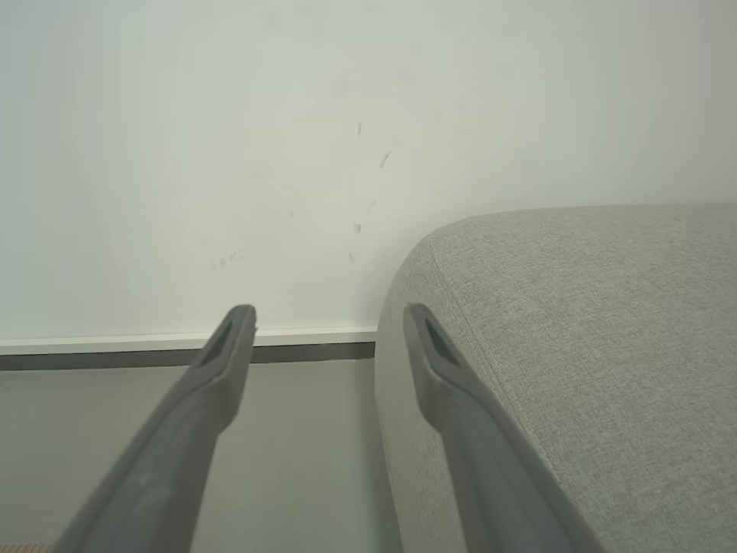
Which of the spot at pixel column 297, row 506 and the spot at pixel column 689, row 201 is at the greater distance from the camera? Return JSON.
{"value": "spot at pixel column 689, row 201"}
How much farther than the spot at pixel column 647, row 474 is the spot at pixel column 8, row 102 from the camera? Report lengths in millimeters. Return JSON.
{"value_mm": 230}
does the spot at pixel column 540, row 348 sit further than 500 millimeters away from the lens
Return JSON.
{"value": false}
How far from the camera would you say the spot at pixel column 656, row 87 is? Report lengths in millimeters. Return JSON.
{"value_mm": 457}
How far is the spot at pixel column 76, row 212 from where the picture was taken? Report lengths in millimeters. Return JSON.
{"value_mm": 451}
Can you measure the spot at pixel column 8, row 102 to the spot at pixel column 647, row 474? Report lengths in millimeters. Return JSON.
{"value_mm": 634}
